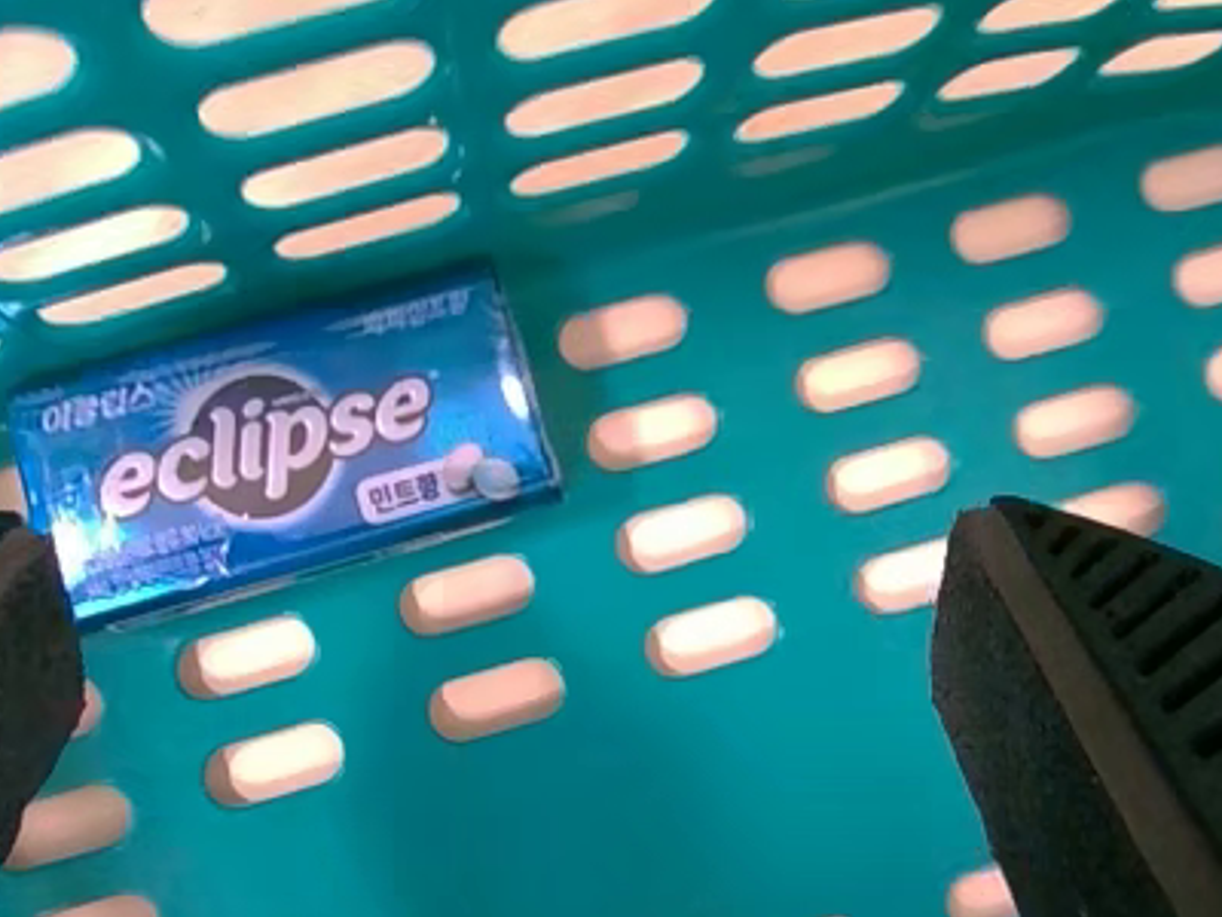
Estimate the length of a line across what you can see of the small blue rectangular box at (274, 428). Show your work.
Actual size ≈ 3.7 cm
Edges: (247, 327), (313, 566)
Size in pixels = √((313 − 247)² + (566 − 327)²) = 248 px
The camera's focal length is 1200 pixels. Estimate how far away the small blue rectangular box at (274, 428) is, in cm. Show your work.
Depth = focal length × actual size / size in pixels = 1200 × 3.7 / 248 = 17.9 cm
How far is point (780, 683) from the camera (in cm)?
20.1
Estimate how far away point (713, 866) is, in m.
0.20
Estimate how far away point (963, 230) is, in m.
0.21
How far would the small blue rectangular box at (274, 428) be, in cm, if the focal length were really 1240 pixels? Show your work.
Depth = focal length × actual size / size in pixels = 1240 × 3.7 / 248 = 18.5 cm
